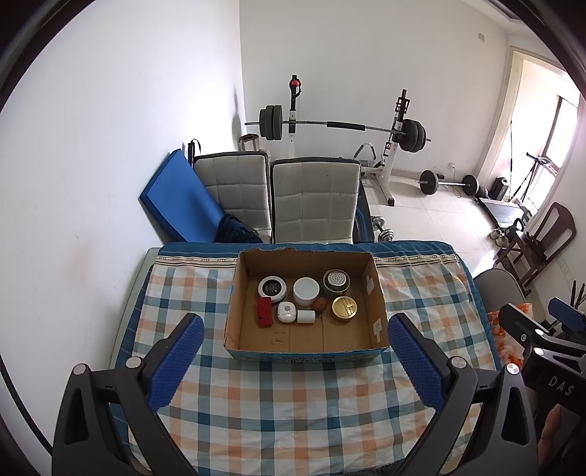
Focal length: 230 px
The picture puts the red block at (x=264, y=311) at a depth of 51.5 centimeters.
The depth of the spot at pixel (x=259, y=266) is 57.5 centimeters.
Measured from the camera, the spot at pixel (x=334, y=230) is 107.6 centimeters away.
